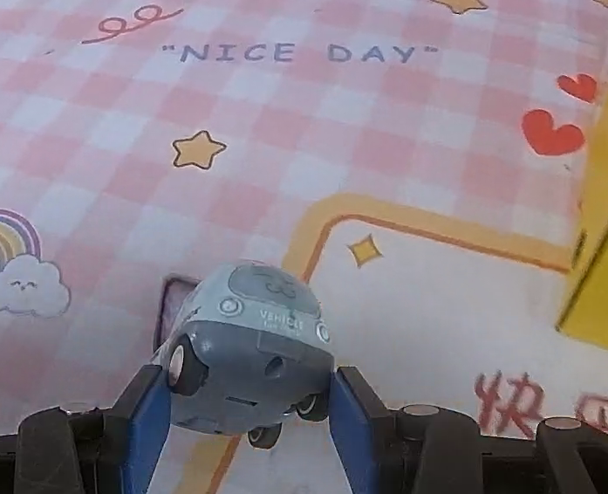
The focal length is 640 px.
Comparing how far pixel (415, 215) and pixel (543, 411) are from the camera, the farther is pixel (415, 215).
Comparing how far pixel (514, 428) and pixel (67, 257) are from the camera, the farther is pixel (67, 257).
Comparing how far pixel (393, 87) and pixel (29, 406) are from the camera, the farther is pixel (393, 87).
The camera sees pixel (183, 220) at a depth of 286 millimeters.
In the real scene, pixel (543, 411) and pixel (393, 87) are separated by 185 millimeters, point to point.
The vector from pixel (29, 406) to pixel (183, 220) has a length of 106 millimeters.
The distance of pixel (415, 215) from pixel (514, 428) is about 104 millimeters.
